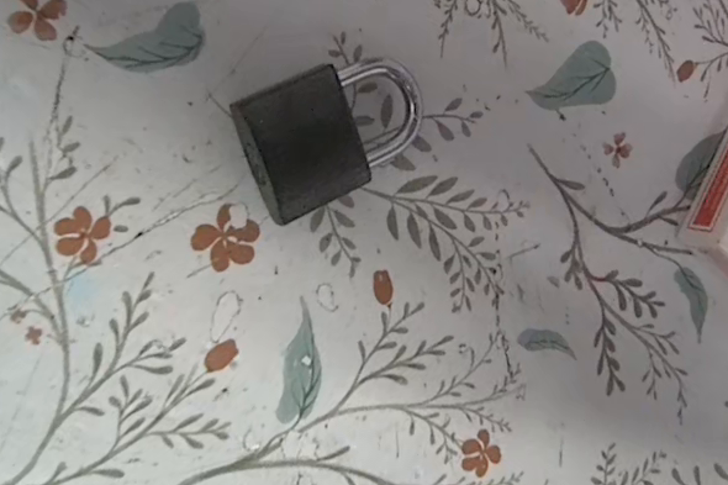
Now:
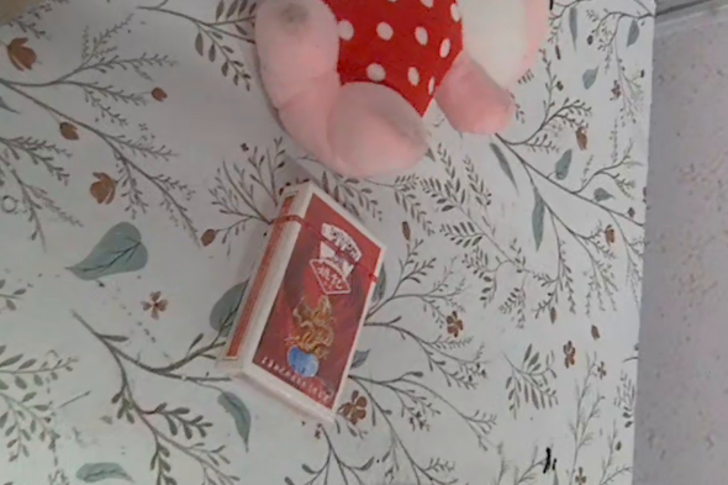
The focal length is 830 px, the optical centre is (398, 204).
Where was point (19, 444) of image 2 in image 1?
[462, 295]
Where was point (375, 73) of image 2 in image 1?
out of view
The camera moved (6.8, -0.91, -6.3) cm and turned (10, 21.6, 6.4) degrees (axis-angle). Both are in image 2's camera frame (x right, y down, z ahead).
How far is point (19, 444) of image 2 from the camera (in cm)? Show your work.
In image 1: (462, 295)
Lens distortion: small, but non-square pixels can throw off triangulation
Depth by eye: about 29.9 cm
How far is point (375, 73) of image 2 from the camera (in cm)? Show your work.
In image 1: out of view, so can't triangulate
Depth by eye: about 37.0 cm
